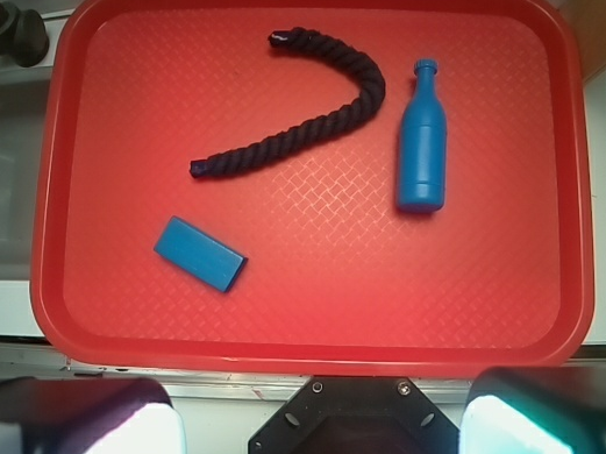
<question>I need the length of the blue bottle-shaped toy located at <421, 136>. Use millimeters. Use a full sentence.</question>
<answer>The object referred to as the blue bottle-shaped toy located at <421, 136> is roughly 115mm long.</answer>
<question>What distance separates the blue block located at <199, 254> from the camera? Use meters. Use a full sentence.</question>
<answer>The blue block located at <199, 254> appears at a camera distance of 0.283m.</answer>
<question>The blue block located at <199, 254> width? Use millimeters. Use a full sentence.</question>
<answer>From the image, the width of the blue block located at <199, 254> is estimated at 31mm.</answer>
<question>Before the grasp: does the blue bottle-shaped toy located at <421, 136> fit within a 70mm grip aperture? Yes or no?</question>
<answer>Yes.</answer>
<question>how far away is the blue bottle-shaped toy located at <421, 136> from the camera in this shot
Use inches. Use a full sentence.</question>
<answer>Relative to the camera, the blue bottle-shaped toy located at <421, 136> sits at a depth of 10.7in.</answer>
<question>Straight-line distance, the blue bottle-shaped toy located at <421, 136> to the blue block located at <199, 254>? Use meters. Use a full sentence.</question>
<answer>The distance separating the blue bottle-shaped toy located at <421, 136> and the blue block located at <199, 254> is roughly 0.182m.</answer>
